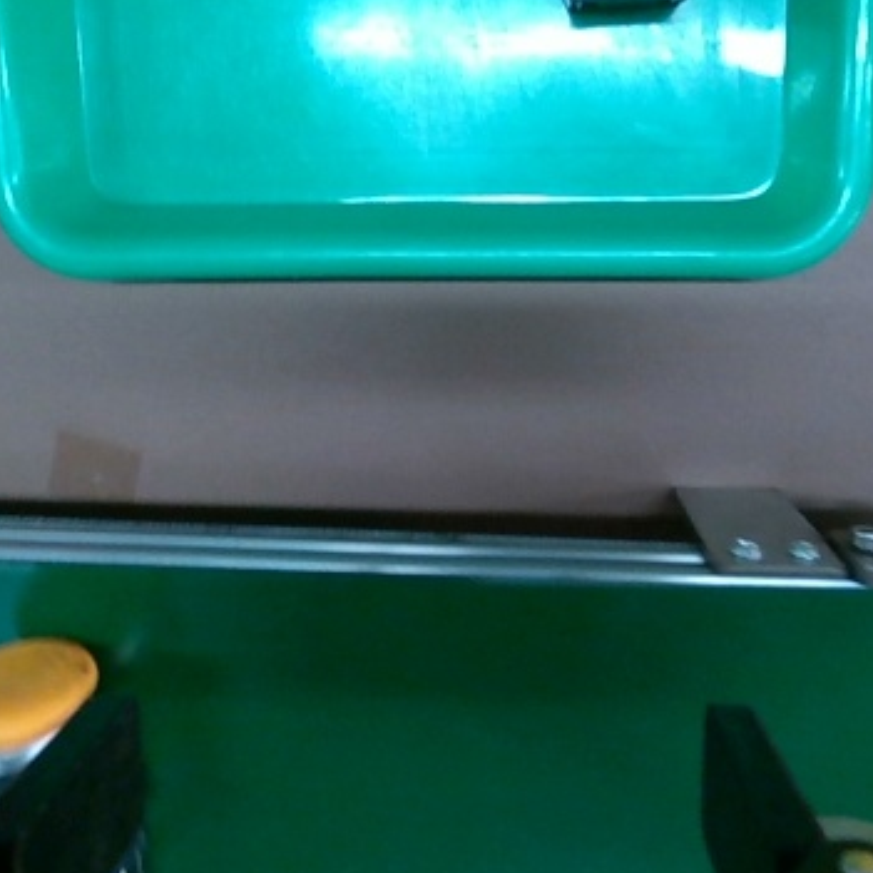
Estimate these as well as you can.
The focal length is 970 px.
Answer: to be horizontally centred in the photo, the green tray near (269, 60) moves right.
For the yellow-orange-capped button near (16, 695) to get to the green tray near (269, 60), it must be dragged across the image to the right.
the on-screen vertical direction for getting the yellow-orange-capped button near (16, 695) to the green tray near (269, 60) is up
